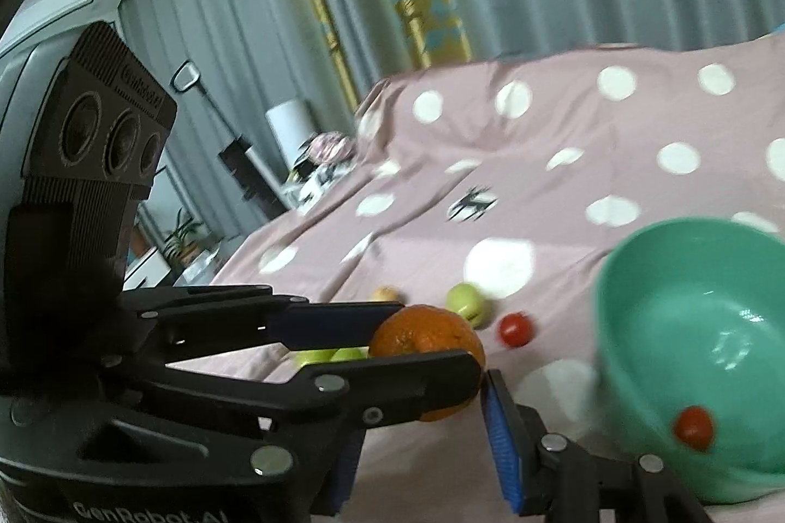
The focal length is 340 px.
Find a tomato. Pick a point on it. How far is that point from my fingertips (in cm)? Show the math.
Where the fingertips would meet: at (432, 386), depth ≈ 12.9 cm
Tomato: at (516, 327), depth ≈ 25.0 cm
Forward = object depth - fingertip depth = 25.0 - 12.9 = 12.1 cm
Right of the fingertips ≈ 6.5 cm
Down from the fingertips ≈ -1.1 cm
Total distance = sqrt(forward^2 + right^2 + down^2) = sqrt(12.1^2 + 6.5^2 + (-1.1)^2) = 13.8 cm
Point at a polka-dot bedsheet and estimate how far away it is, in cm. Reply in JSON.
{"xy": [504, 177], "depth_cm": 51.5}
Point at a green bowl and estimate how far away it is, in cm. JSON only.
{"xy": [714, 315], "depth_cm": 19.8}
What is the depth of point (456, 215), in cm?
45.7
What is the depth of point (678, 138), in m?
0.386
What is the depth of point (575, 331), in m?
0.221
